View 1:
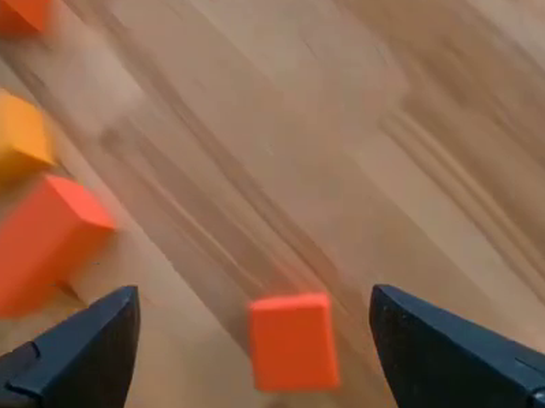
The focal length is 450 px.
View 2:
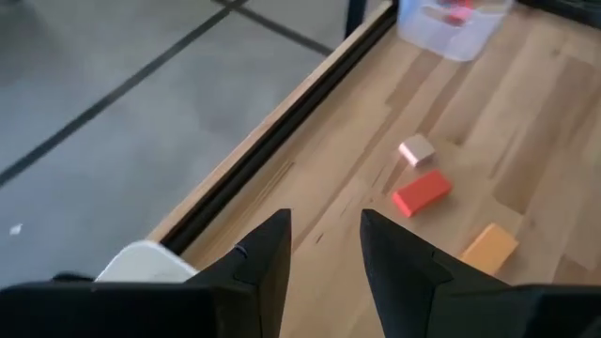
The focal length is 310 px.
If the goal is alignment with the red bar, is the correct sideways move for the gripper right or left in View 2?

right

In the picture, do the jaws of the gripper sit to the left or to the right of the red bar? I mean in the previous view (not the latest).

right

